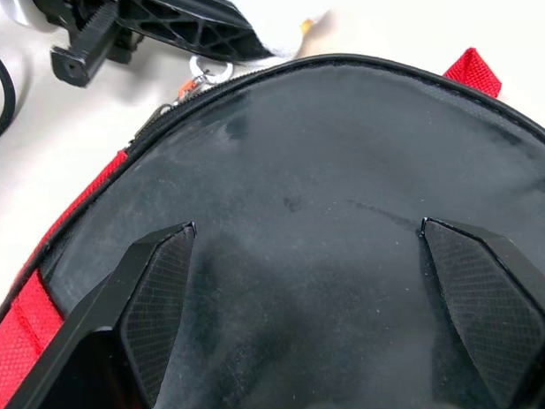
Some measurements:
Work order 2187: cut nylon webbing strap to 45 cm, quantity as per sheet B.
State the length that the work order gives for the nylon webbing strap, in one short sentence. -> The nylon webbing strap is to be cut to 45 cm.
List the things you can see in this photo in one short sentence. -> There is a round black bag-like item with red fabric straps, a black mechanical part, a metal ring, something white at the top, and two black gripper fingers on a white surface.
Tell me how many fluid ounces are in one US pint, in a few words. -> 16 US fluid ounces
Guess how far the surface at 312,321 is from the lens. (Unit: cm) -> 9.8 centimeters or so.
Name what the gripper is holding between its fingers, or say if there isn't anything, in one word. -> Nothing
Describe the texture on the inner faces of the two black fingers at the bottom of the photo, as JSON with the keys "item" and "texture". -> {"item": "gripper fingers", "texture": "fine grid"}
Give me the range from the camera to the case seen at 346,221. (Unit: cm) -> The depth is 11.0 centimeters.
